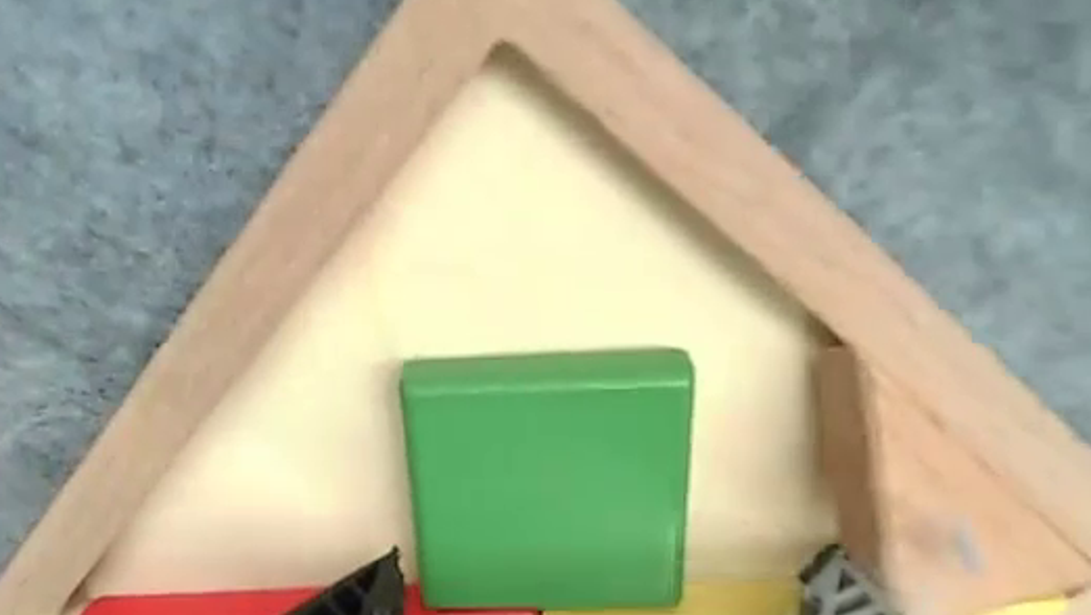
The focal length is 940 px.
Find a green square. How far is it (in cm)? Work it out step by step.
Position in the image: (550, 454)
Edge pixels: (410, 479), (688, 479)
Apparent span = 688 - 410 = 278 px
Physical span ~ 3.6 cm
Depth = focal length * physical span / apparent span = 940 * 3.6 / 278 = 12.2 cm
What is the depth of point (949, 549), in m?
0.120
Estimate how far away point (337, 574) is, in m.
0.142
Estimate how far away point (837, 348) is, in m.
0.116
